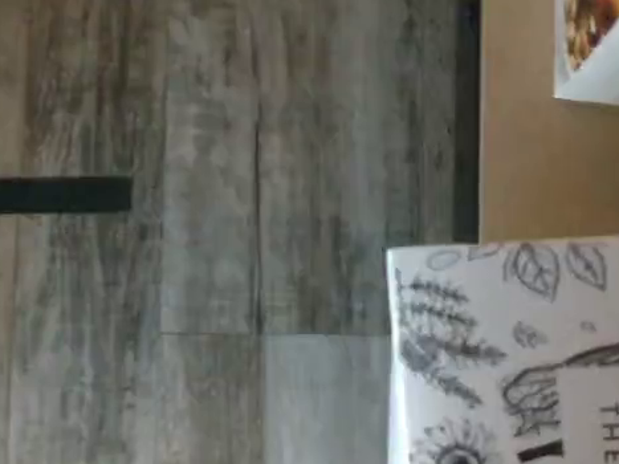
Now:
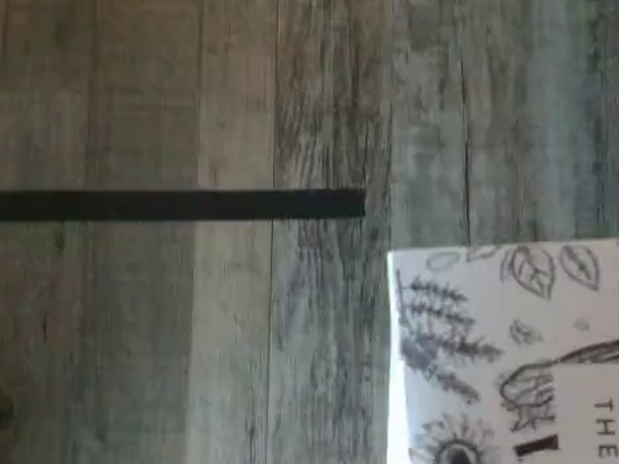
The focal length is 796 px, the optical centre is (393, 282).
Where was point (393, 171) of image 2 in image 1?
[167, 157]
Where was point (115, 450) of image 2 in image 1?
out of view
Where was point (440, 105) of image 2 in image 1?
[226, 79]
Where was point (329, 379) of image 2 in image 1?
[83, 408]
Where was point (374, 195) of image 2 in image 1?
[143, 185]
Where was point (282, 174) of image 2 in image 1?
[33, 159]
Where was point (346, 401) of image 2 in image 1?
[103, 434]
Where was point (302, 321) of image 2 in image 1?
[52, 337]
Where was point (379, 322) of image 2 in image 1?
[147, 337]
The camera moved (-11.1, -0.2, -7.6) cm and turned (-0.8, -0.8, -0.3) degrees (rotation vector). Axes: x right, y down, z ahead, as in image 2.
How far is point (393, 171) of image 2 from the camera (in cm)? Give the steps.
Match in image 1: (167, 157)
Lens distortion: small
Corrected for the turn = (167, 157) rotated by (0.8, 0.8, 0.3) degrees = (179, 145)
Parallax in x = 179 - 393 = -214 px
Pixels from centre = 179 - 393 = -214 px
Depth = (focal length * move right - pixels from centre * move ahead) / parallax = (796 * (-11.1) - (-214) * (-7.6)) / (-214) = (-8835.6 - 1626.4) / (-214) = -10462 / (-214) = 48.9 cm
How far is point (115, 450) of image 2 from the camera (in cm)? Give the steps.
Match in image 1: out of view, so can't triangulate
Depth by eye ~ 47.1 cm
